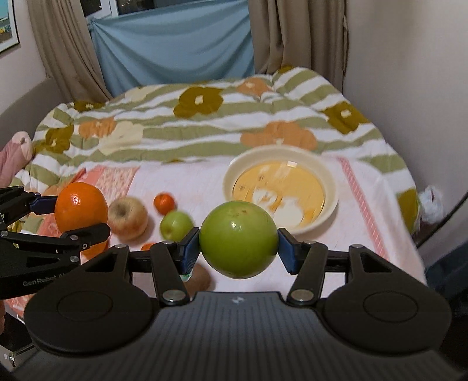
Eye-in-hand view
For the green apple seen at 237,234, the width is 1.8in.
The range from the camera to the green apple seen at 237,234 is 4.6in.
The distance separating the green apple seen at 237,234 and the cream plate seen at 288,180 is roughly 11.7in.
